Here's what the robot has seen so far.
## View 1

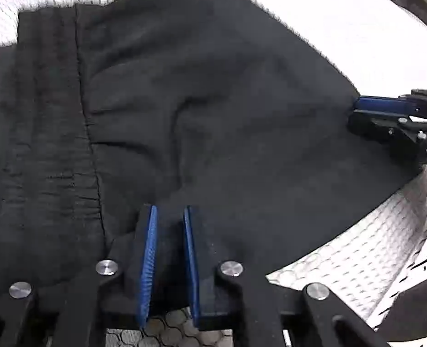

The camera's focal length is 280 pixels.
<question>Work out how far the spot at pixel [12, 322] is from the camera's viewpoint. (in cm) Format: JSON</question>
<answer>{"estimate_cm": 5.0}</answer>
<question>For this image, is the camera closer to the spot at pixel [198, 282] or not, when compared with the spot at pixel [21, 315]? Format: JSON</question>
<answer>{"estimate": false}</answer>
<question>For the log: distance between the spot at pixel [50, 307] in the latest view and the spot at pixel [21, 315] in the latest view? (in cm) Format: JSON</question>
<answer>{"estimate_cm": 0.9}</answer>
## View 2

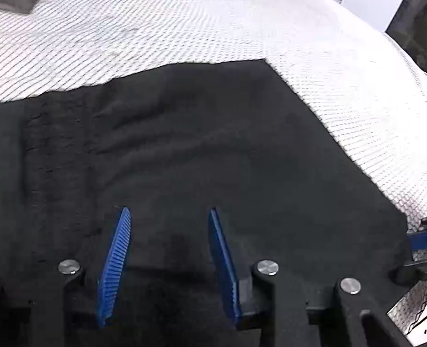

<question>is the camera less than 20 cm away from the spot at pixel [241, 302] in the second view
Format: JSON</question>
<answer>{"estimate": true}</answer>
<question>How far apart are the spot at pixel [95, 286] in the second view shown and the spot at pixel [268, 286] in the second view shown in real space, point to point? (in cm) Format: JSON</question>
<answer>{"estimate_cm": 4.9}</answer>
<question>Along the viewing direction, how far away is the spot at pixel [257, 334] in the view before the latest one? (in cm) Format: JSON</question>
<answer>{"estimate_cm": 5.8}</answer>
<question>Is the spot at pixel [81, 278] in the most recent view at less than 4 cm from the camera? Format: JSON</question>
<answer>{"estimate": false}</answer>
